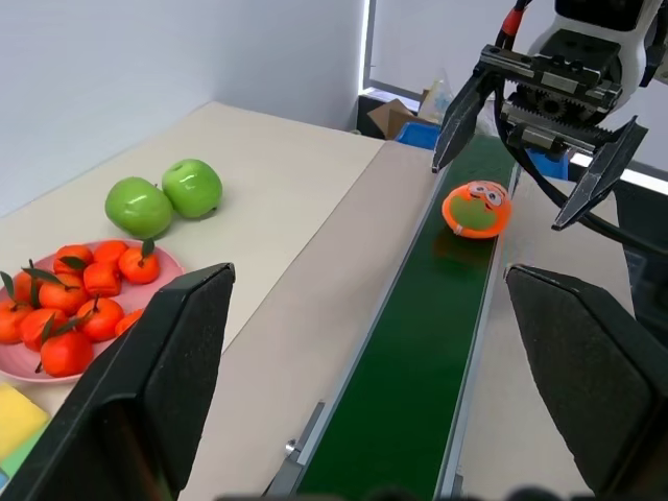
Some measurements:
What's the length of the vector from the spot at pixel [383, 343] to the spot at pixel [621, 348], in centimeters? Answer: 26.6
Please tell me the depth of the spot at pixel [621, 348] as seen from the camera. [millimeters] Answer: 64
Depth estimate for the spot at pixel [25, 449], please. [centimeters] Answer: 28.5
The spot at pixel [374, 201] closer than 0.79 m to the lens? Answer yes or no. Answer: yes
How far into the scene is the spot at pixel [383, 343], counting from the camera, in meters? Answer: 0.325
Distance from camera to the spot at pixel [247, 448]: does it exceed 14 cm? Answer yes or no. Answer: yes
